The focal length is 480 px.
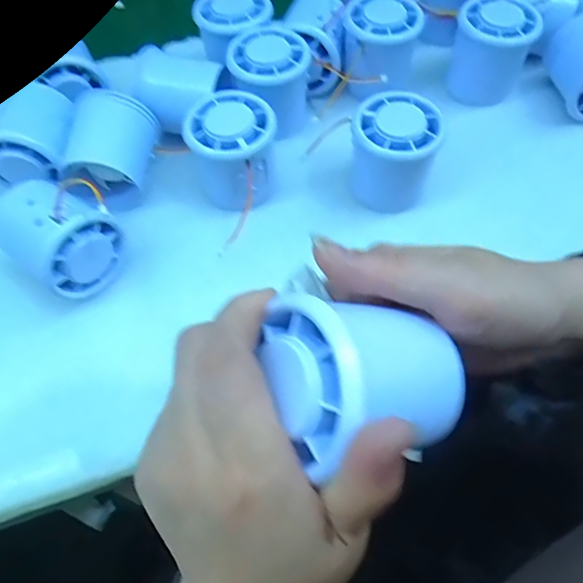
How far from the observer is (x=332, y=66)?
34.8cm

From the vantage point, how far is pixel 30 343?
0.29 metres

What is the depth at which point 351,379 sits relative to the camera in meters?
0.13

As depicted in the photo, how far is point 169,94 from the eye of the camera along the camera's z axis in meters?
0.32

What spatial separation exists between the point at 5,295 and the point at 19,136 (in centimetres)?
10.0

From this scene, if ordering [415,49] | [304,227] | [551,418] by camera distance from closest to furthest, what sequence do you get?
[551,418]
[304,227]
[415,49]

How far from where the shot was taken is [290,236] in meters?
0.32

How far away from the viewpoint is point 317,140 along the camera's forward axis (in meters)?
0.35

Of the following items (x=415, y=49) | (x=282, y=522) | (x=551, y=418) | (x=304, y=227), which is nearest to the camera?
(x=282, y=522)

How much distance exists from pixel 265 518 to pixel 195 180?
253 millimetres

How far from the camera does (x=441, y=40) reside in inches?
15.56

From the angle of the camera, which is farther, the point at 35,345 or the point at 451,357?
the point at 35,345

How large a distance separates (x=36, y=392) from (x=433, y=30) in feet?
1.30

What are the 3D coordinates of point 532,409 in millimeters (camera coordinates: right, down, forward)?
(107, 53, 213)

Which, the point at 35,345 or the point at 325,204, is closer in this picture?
the point at 35,345

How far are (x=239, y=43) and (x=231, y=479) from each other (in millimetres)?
298

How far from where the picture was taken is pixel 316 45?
34.3 centimetres

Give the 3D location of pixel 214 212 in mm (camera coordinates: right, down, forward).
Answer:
(-52, -54, 323)

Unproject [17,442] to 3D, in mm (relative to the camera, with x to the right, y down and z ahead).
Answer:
(-148, 82, 259)

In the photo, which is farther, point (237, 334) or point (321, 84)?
point (321, 84)

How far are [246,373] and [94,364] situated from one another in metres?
0.18

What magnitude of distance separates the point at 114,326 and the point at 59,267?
0.165 ft

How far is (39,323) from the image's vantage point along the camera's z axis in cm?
29.3
